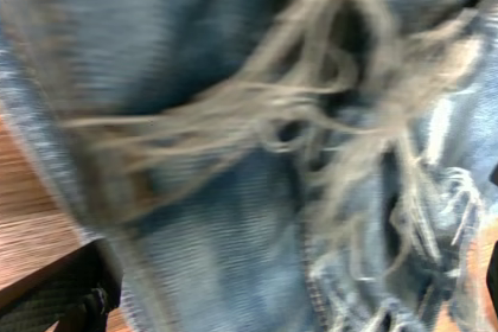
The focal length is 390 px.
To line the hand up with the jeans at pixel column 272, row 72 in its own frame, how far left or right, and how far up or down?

0.8 centimetres to the left and 3.8 centimetres up

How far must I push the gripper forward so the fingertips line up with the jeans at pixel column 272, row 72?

3.1 centimetres

